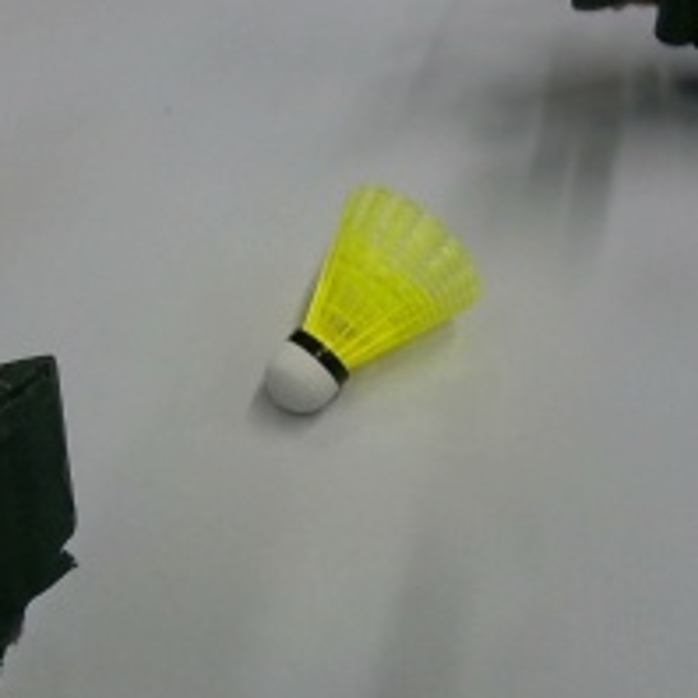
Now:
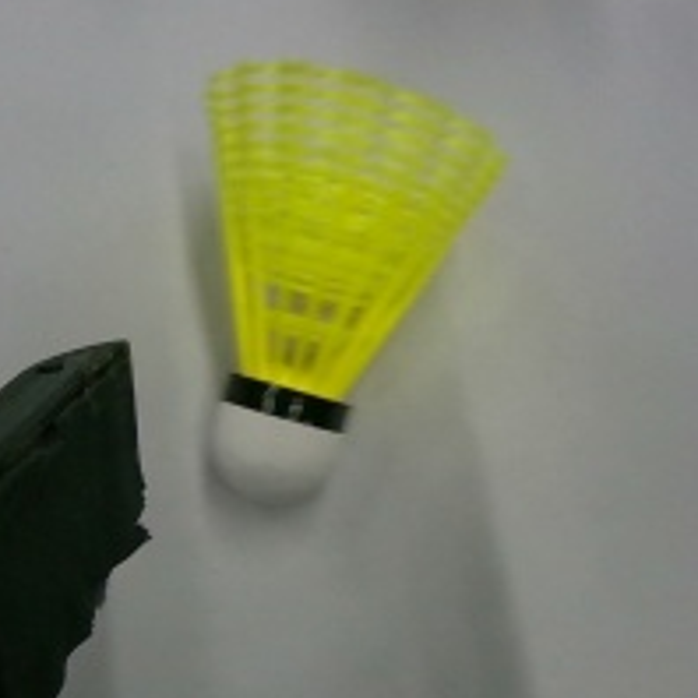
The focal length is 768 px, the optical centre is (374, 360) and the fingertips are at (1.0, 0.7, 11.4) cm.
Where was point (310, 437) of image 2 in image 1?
[322, 373]
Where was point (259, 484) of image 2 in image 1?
[285, 391]
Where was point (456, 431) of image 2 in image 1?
[407, 424]
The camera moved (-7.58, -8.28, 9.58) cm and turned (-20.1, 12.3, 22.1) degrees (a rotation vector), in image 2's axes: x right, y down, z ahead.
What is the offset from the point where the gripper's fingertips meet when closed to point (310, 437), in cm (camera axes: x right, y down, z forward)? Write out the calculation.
In image 1: (322, 373)
Lens distortion: small
With the camera's turn undone = (322, 373) rotated by (20.1, -12.3, -22.1) degrees = (101, 150)
Shift in y = 150 − 437 = -287 px
Pixels from centre = 150 − 360 = -210 px
Depth = (focal length × move down − pixels from centre × move ahead) ÷ shift = (768 × (-8.28) − (-210) × 9.58) ÷ (-287) = (-6359.04 − (-2011.8)) ÷ (-287) = -4347.24 ÷ (-287) = 15.1 cm
Right of the camera = (x − centre x) × depth ÷ focal length = (310 − 374) × 15.1 ÷ 768 = -1.3 cm
Down from the camera = (y − centre y) × depth ÷ focal length = (437 − 360) × 15.1 ÷ 768 = 1.5 cm
Offset = (right, down, depth) − fingertips = (-1.3, 1.5, 15.1) − (1.0, 0.7, 11.4) = (-2.3, 0.8, 3.7) cm
Would closing now pinch that exact spot? no
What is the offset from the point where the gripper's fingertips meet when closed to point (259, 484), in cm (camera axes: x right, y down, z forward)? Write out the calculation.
In image 1: (285, 391)
Lens distortion: small
With the camera's turn undone = (285, 391) rotated by (20.1, -12.3, -22.1) degrees = (72, 184)
Shift in y = 184 − 484 = -300 px
Pixels from centre = 184 − 360 = -176 px
Depth = (focal length × move down − pixels from centre × move ahead) ÷ shift = (768 × (-8.28) − (-176) × 9.58) ÷ (-300) = (-6359.04 − (-1686.08)) ÷ (-300) = -4672.96 ÷ (-300) = 15.6 cm
Right of the camera = (x − centre x) × depth ÷ focal length = (259 − 374) × 15.6 ÷ 768 = -2.3 cm
Down from the camera = (y − centre y) × depth ÷ focal length = (484 − 360) × 15.6 ÷ 768 = 2.5 cm
Offset = (right, down, depth) − fingertips = (-2.3, 2.5, 15.6) − (1.0, 0.7, 11.4) = (-3.3, 1.8, 4.2) cm
Would closing now pinch that exact spot? no
